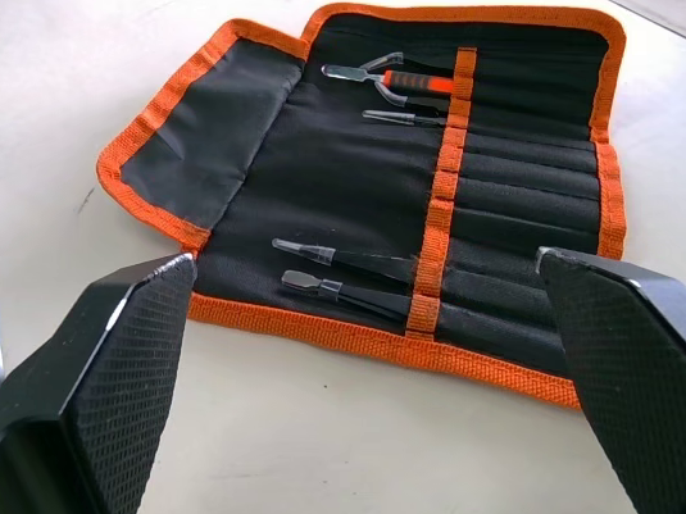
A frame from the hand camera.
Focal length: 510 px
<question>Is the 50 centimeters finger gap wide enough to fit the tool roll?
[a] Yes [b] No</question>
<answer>a</answer>
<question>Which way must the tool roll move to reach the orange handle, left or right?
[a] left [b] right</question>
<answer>b</answer>
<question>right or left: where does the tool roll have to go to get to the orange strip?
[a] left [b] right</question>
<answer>b</answer>
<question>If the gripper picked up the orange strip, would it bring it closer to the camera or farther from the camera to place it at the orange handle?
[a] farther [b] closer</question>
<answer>a</answer>
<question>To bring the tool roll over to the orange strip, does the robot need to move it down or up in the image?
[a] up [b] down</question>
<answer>b</answer>
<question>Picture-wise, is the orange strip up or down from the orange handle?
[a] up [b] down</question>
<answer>b</answer>
